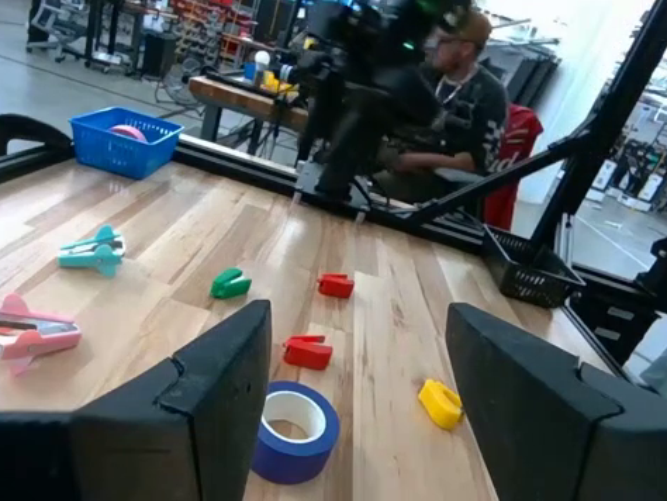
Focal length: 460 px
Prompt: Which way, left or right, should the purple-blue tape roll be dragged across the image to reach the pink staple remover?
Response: left

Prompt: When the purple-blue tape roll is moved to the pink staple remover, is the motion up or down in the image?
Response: up

